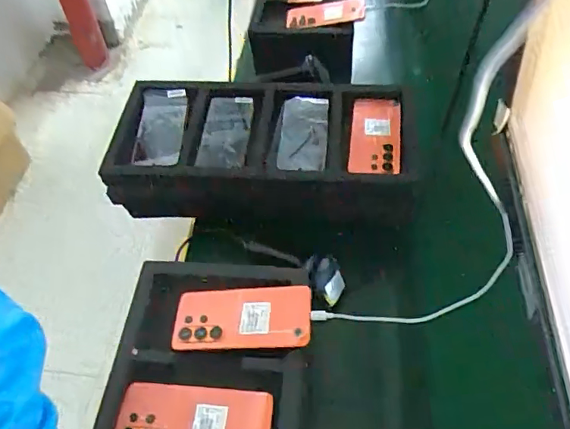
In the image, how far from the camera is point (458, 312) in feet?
1.701

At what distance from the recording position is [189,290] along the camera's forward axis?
2.112ft

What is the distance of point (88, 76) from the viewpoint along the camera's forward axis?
6.594 feet

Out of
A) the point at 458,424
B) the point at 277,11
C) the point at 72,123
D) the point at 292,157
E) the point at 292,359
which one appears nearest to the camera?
the point at 458,424

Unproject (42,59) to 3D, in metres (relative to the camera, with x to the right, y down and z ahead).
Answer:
(-0.987, -0.630, 2.053)

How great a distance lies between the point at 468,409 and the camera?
48.8cm

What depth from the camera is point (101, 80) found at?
2.022 m

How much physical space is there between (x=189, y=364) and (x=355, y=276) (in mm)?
316

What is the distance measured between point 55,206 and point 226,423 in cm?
149.0

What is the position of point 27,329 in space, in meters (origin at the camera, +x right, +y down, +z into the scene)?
(-0.211, 0.094, 0.415)

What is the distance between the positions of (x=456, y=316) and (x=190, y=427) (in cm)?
30.9

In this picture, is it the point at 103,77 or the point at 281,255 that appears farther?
the point at 103,77

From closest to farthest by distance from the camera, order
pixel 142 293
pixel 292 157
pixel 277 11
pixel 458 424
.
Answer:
1. pixel 458 424
2. pixel 142 293
3. pixel 292 157
4. pixel 277 11

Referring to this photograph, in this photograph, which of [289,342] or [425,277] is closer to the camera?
[289,342]

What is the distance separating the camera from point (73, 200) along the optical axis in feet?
6.024

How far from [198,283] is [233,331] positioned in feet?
0.269

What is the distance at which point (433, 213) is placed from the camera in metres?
0.752

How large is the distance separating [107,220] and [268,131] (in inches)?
47.82

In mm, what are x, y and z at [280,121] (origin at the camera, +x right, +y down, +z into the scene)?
(-8, -152, 818)

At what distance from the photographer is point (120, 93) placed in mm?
2093

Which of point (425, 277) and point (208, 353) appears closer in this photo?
point (208, 353)

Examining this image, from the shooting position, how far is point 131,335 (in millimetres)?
611

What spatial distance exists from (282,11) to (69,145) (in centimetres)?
105.1
